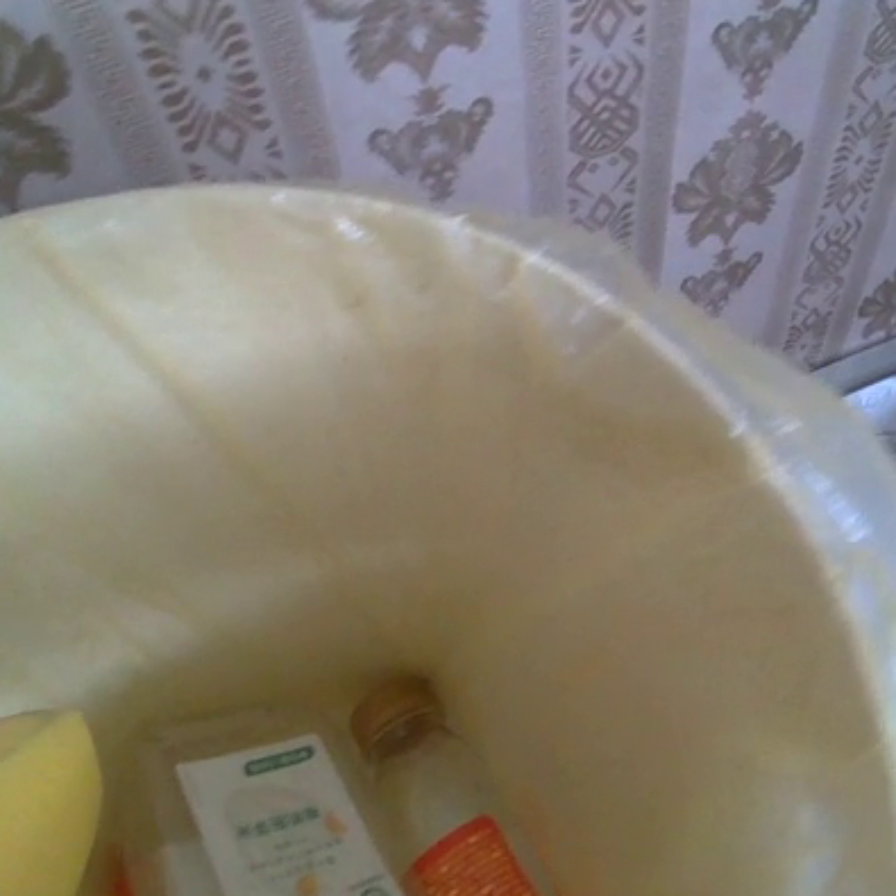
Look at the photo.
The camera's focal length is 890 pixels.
If the white-labelled bottle near column 275, row 844 slid steadily leftward across the picture while the orange-labelled bottle near column 484, row 878 stayed put, would their side-to-side gap shrink at first?
Answer: no
If a box is put right beside the white-labelled bottle near column 275, row 844 on its right-hand side in the picture, is it horizontally closer to the orange-labelled bottle near column 484, row 878 than the white-labelled bottle near column 275, row 844 is?
Answer: yes
